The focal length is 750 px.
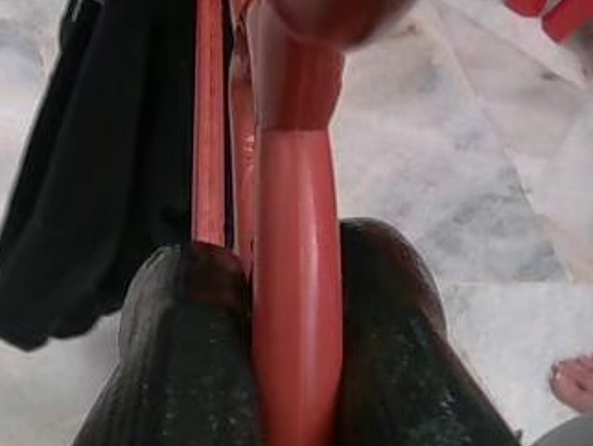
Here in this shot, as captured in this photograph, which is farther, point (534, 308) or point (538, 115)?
point (538, 115)

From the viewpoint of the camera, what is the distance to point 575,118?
3.956 ft

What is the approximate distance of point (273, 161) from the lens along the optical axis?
0.240ft

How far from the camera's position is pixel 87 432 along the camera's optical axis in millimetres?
63

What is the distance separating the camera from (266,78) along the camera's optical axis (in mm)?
70

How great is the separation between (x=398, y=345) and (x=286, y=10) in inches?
1.26

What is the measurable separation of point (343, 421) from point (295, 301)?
1.1cm

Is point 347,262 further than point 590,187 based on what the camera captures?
No

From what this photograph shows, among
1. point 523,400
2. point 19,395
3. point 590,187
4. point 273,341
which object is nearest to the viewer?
point 273,341

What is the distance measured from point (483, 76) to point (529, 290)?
1.230ft

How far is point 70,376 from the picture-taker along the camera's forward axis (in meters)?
0.800

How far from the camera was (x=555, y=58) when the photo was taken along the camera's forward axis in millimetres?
1266

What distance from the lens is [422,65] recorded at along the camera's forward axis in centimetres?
118.7

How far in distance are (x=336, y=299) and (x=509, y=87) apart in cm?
120.6

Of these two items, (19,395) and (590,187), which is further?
(590,187)

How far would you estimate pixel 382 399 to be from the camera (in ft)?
0.200

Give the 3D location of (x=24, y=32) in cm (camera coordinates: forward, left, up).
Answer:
(99.4, 37.7, 26.6)

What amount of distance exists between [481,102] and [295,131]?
3.784 ft

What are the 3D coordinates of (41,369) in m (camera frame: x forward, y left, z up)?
(0.795, 0.283, -0.163)

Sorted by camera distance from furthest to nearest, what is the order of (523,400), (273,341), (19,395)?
1. (523,400)
2. (19,395)
3. (273,341)

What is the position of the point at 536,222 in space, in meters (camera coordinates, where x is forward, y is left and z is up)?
(1.079, -0.335, 0.001)

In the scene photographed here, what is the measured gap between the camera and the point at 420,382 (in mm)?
62
